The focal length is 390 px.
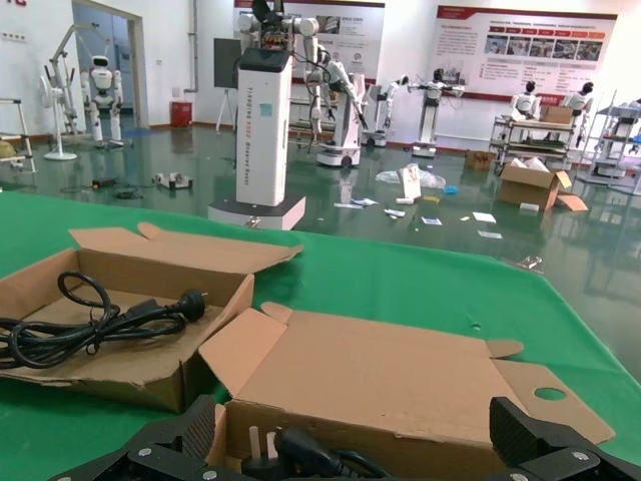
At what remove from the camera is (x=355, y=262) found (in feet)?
2.197

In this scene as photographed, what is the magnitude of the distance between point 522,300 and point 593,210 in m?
4.712

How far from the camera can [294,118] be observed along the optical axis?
594.2 centimetres

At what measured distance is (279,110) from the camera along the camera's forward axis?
7.946ft

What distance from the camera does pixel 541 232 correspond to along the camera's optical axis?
351.6cm

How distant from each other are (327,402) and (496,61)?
7035 mm

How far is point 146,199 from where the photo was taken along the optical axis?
11.285 ft

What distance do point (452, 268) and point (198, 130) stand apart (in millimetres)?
7249

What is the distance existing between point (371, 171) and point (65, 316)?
5.040 meters

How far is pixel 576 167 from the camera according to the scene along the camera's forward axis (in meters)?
5.897

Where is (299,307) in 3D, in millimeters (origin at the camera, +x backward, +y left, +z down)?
(-526, 30, 86)

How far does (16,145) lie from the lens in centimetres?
394.1

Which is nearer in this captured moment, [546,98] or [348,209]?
[348,209]

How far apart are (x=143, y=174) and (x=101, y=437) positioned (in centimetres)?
431.7

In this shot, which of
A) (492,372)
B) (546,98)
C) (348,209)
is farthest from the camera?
(546,98)

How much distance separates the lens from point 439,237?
10.461 feet

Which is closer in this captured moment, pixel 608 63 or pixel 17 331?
pixel 17 331

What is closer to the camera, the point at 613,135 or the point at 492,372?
the point at 492,372

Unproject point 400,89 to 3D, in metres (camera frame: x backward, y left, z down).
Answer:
(-6.506, -1.288, -2.548)

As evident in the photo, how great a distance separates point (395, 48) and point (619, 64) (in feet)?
10.798

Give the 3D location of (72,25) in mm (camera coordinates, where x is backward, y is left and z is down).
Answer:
(-4719, 3043, -2644)

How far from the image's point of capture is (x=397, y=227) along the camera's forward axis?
130.72 inches

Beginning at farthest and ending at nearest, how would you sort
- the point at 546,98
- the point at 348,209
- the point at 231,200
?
the point at 546,98 → the point at 348,209 → the point at 231,200
